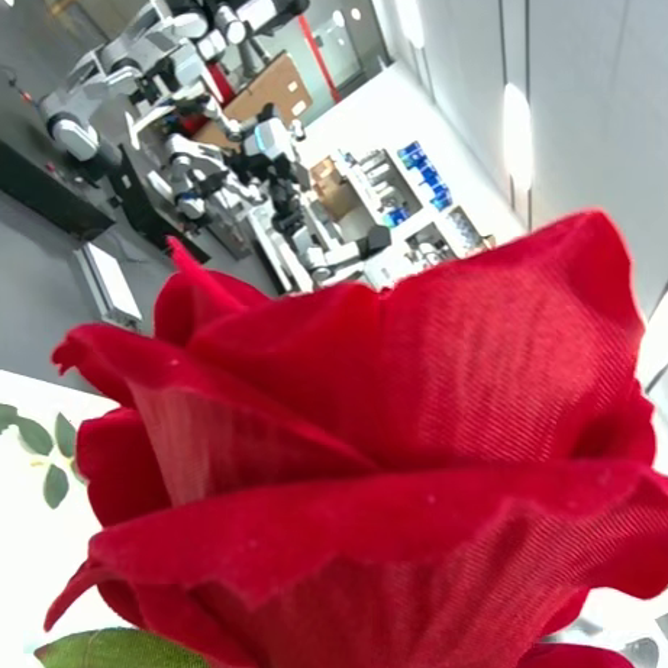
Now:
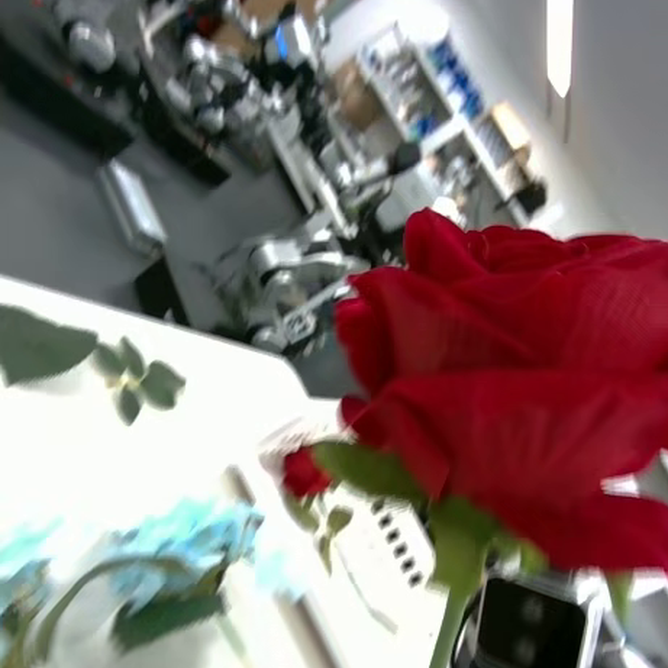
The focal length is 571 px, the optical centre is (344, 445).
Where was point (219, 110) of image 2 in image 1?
[200, 198]
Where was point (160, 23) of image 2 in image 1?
[147, 121]
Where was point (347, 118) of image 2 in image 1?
[323, 208]
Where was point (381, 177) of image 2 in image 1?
[354, 260]
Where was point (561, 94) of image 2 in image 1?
[523, 190]
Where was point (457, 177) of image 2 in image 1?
[427, 259]
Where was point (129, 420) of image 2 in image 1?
[55, 503]
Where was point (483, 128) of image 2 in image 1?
[452, 217]
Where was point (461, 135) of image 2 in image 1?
[431, 224]
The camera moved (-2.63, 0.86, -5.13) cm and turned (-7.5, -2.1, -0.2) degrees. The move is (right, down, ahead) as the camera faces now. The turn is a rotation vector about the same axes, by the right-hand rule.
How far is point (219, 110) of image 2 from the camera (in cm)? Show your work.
Same point in image 1: (200, 198)
Lens distortion: small
Without the rotation = (200, 198) rotated by (7.5, 2.1, 0.2) degrees = (214, 106)
Parallax in x = 214 - 219 = -5 px, too small to triangulate
Estimated depth ≈ 365.3 cm
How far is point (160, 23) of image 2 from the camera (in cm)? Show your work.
Same point in image 1: (147, 121)
Lens distortion: too large to triangulate
Estimated depth ≈ 385.5 cm
